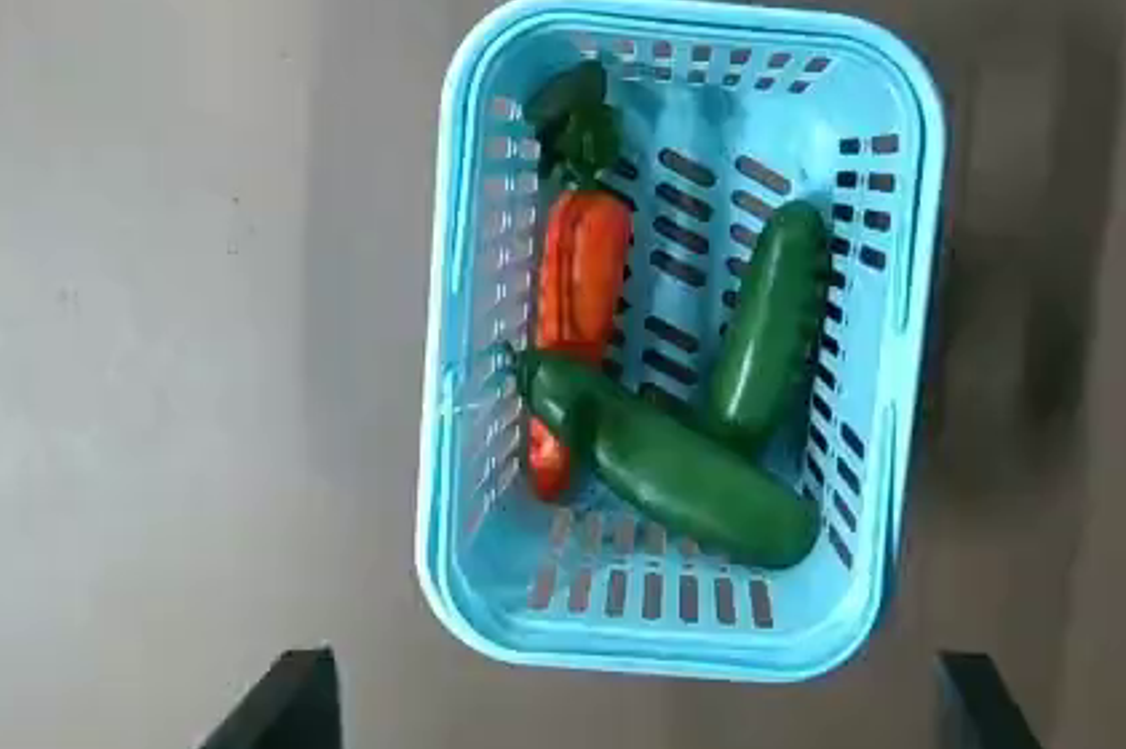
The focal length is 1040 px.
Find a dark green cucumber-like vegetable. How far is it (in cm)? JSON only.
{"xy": [678, 477], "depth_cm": 49.9}
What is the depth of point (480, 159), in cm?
41.7
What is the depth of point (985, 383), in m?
0.578
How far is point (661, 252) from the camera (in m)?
0.562
